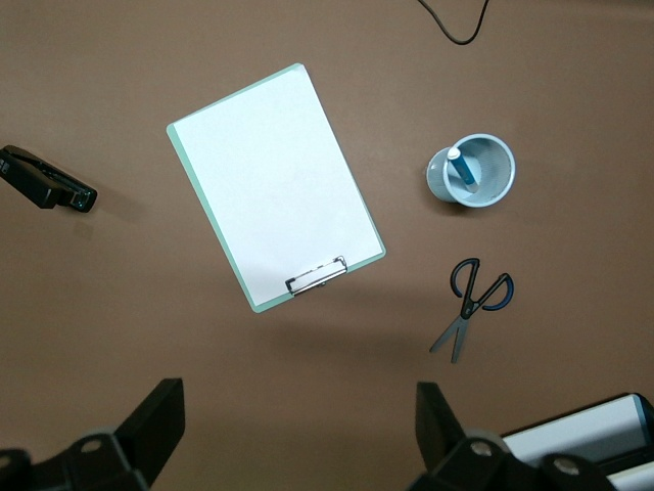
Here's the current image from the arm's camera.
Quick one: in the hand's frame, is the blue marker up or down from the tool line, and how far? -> up by 12.9 cm
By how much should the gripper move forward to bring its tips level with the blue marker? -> 32.2 cm
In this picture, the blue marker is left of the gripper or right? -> right
